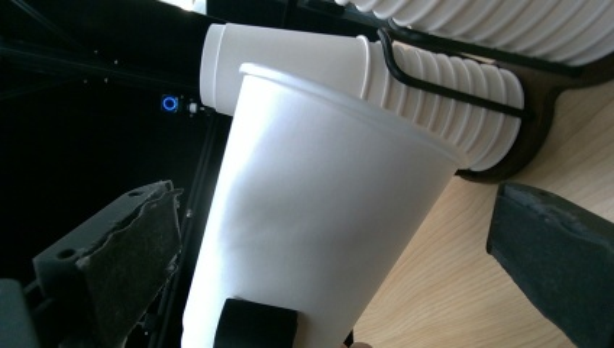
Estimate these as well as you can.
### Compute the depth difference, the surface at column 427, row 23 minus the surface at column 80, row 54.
-117.3 cm

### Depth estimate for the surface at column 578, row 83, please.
20.0 cm

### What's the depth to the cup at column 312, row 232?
9.5 cm

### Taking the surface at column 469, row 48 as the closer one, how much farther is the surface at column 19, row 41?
109.5 cm

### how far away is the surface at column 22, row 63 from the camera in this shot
131.2 cm

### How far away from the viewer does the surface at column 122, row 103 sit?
139.0 cm

